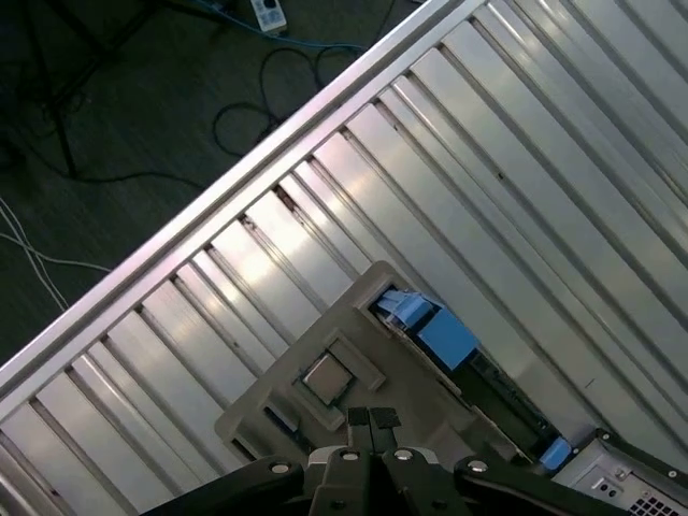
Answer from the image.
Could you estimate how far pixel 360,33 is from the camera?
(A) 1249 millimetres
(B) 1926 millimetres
(A)
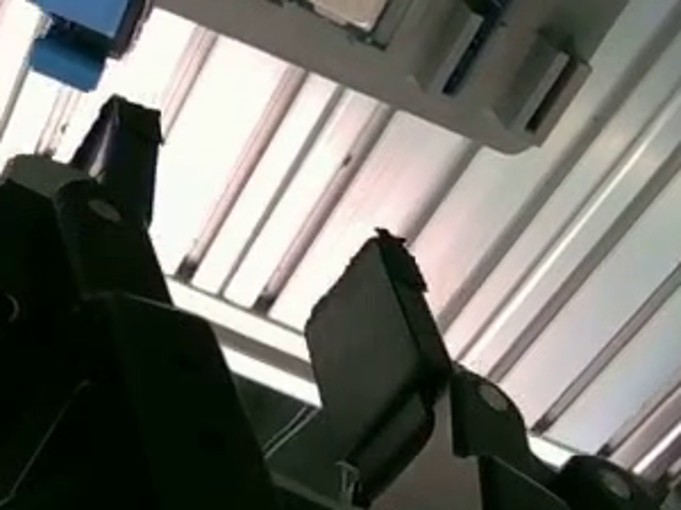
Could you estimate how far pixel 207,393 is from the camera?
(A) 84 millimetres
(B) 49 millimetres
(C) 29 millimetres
(A)
